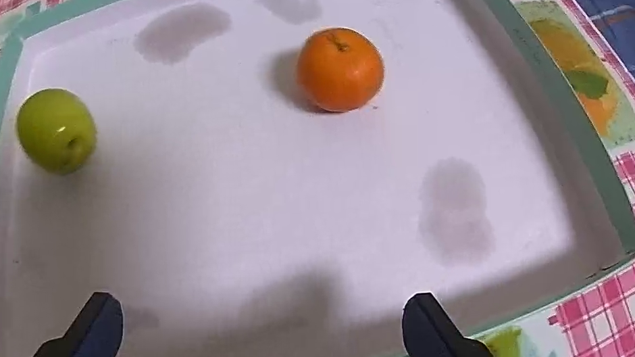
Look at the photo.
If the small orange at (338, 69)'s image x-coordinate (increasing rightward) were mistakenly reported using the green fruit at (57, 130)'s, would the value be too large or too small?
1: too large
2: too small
2

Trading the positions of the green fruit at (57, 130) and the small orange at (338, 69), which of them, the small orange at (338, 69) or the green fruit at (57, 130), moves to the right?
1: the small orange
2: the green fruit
2

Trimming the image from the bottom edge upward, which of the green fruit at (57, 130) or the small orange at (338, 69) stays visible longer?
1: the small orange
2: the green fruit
1

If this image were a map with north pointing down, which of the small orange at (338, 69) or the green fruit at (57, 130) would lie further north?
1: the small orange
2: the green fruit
2

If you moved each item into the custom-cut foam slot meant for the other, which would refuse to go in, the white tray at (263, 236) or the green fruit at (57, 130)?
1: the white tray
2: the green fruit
1

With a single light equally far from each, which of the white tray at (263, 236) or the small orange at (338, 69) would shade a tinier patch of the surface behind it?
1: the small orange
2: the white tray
1

